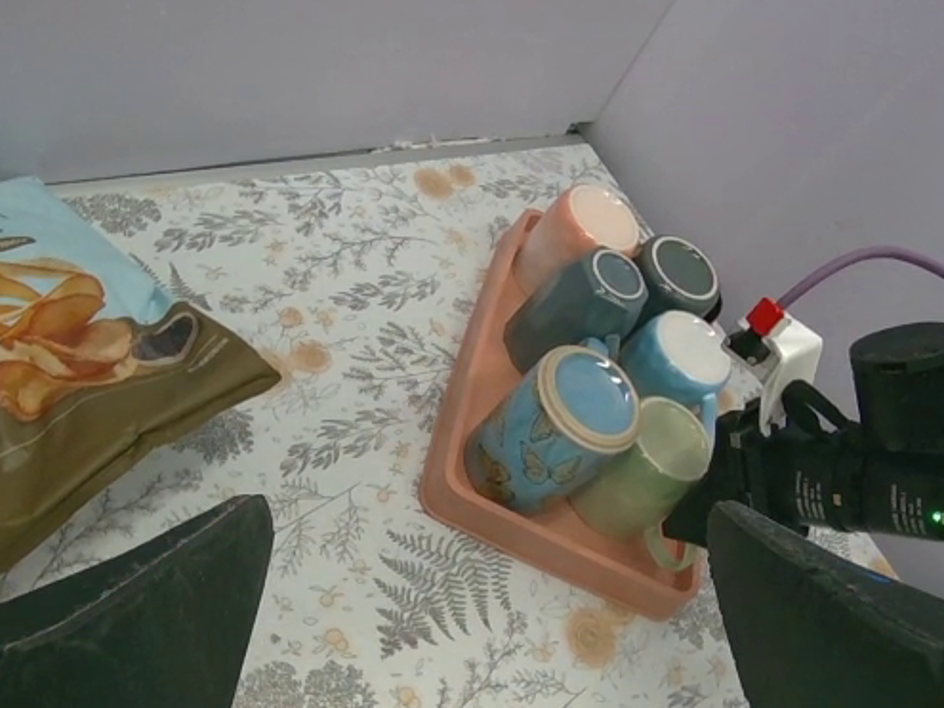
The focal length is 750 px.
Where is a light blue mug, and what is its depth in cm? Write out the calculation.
Pixel: (676, 361)
Opposite edges: (634, 335), (722, 388)
Size in the image = √((722 - 634)² + (388 - 335)²) = 103 px
True size ≈ 8.3 cm
Depth = focal length × true size / size in the image = 750 × 8.3 / 103 = 60.4 cm
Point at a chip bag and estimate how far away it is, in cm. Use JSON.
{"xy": [71, 363], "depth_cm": 42.7}
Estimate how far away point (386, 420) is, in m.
0.58
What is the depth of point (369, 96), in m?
0.67
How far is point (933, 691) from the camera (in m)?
0.07
